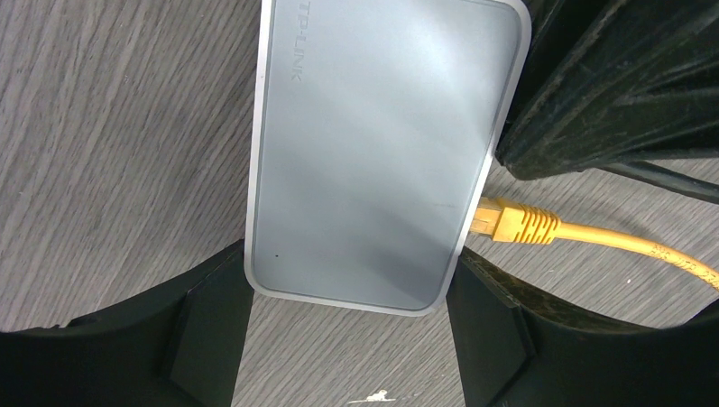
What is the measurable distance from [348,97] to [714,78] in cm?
7.7

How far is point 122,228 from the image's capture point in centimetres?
14.3

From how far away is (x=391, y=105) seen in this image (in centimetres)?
10.4

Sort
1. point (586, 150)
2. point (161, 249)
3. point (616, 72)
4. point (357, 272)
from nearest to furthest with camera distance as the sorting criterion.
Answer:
point (616, 72), point (586, 150), point (357, 272), point (161, 249)

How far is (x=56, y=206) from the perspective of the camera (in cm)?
13.7

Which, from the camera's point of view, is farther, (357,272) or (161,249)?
(161,249)

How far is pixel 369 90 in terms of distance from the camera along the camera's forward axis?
0.337 feet

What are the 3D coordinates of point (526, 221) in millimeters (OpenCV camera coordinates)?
(58, 6, 136)

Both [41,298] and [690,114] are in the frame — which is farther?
[41,298]

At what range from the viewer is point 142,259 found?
5.87 inches

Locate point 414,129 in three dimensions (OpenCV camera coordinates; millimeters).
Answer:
(15, -20, 107)

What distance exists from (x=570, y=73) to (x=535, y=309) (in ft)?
0.167

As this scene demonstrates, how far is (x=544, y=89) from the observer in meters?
0.093

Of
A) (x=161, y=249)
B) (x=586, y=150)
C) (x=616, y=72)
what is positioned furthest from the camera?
(x=161, y=249)

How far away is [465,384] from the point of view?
118mm

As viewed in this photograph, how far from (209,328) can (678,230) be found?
188 mm

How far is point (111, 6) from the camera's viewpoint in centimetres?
11.2

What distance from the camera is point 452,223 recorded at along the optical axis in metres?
0.120

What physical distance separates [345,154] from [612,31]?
0.066 meters

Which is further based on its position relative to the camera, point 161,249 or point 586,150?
point 161,249

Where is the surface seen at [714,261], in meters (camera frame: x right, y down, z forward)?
(0.159, 0.026, 0.175)

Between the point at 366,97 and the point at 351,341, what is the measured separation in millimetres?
117

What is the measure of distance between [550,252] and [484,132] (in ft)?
0.276
